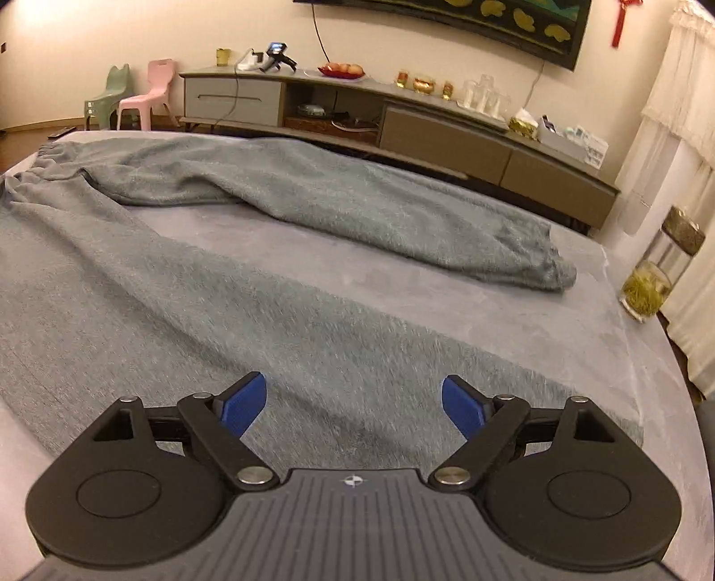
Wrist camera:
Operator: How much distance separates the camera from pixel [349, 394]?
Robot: 19.9 centimetres
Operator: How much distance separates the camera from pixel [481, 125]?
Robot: 122.6 centimetres
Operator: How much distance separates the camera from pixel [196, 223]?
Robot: 30.6 centimetres
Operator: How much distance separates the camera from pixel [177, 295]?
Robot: 21.8 centimetres
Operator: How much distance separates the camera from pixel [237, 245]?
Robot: 29.0 centimetres
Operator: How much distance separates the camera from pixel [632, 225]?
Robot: 117.1 centimetres
